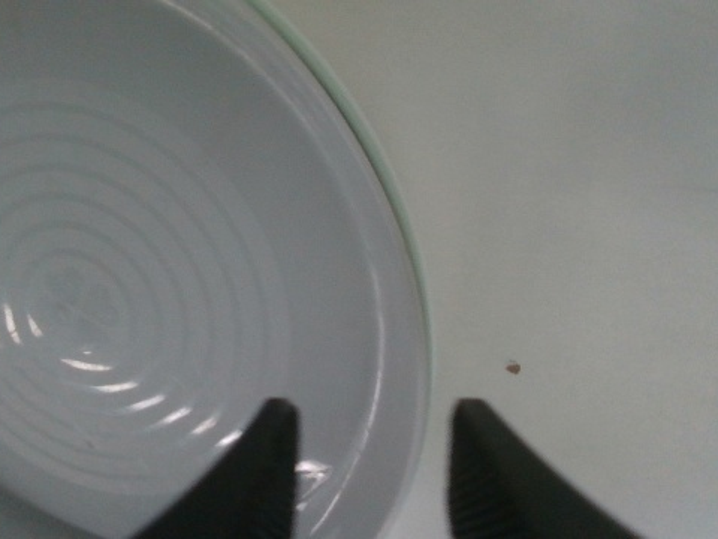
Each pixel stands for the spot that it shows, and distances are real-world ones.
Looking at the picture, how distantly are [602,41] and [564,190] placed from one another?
0.031 metres

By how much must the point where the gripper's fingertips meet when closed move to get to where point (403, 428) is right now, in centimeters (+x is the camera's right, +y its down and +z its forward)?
(0.9, 0.7, 5.0)

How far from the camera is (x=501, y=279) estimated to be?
0.157 metres

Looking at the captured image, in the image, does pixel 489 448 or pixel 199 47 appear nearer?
pixel 489 448

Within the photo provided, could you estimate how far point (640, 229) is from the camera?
5.82 inches

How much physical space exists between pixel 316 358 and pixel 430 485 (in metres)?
0.047

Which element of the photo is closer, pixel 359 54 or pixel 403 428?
pixel 359 54

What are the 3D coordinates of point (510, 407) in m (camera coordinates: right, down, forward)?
(0.037, 0.034, 0.167)

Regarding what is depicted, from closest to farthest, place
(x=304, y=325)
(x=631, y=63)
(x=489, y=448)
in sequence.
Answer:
(x=489, y=448) < (x=631, y=63) < (x=304, y=325)

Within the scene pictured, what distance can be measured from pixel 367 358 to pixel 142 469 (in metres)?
0.073

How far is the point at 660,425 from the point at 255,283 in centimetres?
10.0

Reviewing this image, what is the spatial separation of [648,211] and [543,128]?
28 mm

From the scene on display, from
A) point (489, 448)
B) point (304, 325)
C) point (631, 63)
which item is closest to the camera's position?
point (489, 448)

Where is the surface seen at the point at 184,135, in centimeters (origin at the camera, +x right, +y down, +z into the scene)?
(-4.0, -3.1, 15.5)

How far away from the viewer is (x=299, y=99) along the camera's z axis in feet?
0.484

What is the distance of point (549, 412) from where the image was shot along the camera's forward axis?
165 mm

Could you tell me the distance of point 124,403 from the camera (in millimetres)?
181

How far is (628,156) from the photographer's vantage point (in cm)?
14.4

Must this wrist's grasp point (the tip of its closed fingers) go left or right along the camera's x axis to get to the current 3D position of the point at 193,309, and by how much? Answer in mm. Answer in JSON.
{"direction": "left", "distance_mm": 43}

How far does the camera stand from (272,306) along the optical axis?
164 mm

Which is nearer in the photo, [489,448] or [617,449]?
[489,448]

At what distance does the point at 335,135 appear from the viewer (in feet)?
0.488

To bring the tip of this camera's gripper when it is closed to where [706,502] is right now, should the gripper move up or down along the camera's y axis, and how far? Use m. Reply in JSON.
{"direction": "down", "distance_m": 0.022}

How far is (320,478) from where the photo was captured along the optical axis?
0.577ft

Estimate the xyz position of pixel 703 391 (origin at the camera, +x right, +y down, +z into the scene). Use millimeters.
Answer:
(77, 27, 156)

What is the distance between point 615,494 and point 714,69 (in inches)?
3.91

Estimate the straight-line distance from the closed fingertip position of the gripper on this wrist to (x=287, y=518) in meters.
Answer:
0.017
